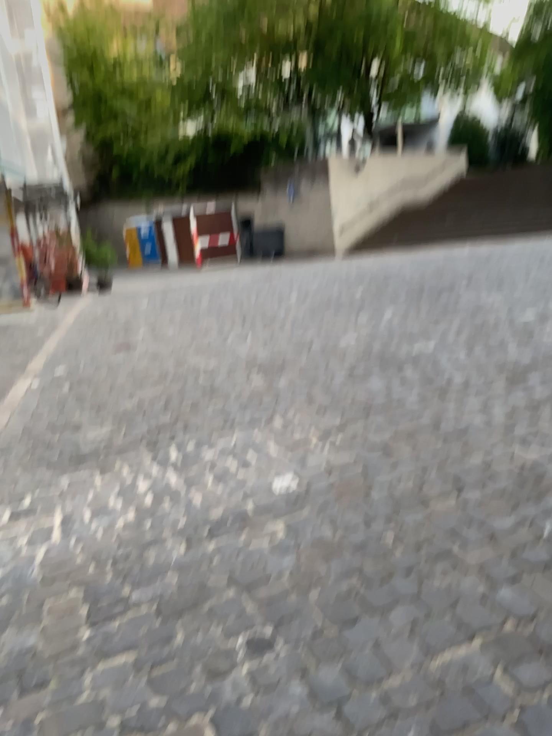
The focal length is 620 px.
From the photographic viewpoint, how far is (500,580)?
7.09ft

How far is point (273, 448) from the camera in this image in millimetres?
3656

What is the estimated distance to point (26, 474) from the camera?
3861 mm

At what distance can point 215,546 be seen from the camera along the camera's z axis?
2.67 metres

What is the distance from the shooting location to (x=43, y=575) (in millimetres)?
2654

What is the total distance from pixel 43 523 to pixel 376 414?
2124 millimetres

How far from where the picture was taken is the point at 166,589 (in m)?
2.42

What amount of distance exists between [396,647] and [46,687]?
1.14 metres

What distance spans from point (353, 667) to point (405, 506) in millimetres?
960

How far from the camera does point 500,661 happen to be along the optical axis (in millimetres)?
1822

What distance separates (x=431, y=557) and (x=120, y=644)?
117 centimetres

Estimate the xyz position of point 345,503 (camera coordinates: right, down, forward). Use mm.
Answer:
(313, 632, 2844)

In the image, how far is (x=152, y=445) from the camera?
409 centimetres

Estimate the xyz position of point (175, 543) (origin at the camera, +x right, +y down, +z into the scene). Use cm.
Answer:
(-45, 79, 275)

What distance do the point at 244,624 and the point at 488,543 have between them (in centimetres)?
98

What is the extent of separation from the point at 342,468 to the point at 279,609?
111 centimetres

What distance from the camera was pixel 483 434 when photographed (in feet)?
11.1

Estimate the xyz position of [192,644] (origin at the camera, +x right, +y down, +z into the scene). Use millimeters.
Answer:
(-288, 948, 2105)
